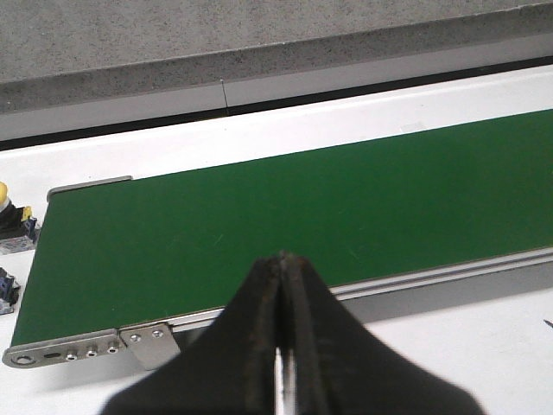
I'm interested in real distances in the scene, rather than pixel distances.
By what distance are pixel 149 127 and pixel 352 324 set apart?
0.535m

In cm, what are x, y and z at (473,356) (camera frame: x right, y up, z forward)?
(15.4, -13.2, 33.5)

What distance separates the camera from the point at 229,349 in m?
0.072

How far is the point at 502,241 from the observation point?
327 millimetres

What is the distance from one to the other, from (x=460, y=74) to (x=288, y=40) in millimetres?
260

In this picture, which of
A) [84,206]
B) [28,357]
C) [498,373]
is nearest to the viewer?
[28,357]

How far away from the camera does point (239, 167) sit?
405 mm

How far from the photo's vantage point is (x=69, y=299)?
320mm

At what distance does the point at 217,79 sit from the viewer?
0.529m

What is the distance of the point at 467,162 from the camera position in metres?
0.387

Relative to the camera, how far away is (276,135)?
54.0 centimetres

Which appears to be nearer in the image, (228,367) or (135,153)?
(228,367)

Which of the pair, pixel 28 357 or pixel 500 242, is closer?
pixel 28 357

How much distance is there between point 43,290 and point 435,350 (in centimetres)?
31.0

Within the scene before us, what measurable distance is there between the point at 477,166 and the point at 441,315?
0.135 meters

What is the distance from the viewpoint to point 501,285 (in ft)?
1.233

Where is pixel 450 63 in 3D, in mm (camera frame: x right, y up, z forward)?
(235, 169, 579)

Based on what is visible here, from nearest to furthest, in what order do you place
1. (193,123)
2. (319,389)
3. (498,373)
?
(319,389) → (498,373) → (193,123)

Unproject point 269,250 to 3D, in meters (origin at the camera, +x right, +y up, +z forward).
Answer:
(-0.006, -0.049, 0.337)

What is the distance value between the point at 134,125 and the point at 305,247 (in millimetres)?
340

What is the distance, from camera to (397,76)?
0.581m

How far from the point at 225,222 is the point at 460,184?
0.675 ft
